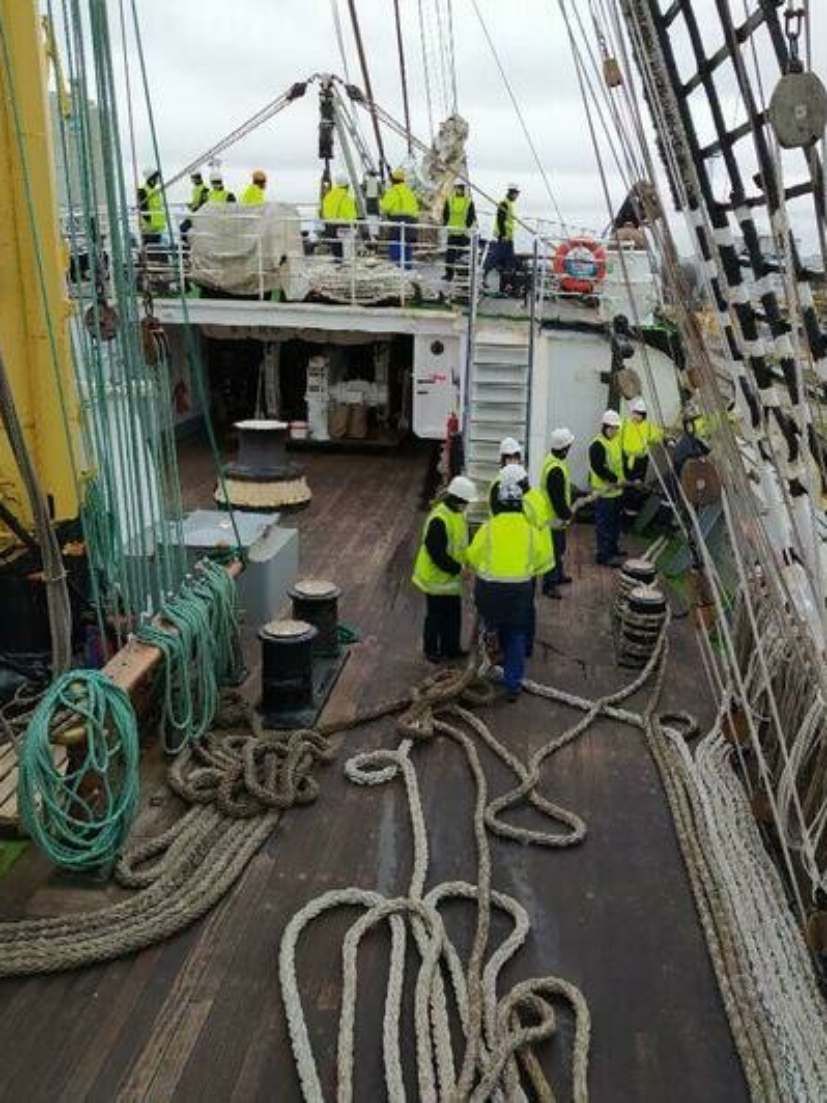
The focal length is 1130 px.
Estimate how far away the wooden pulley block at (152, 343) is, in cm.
592.8
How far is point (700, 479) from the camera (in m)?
5.06
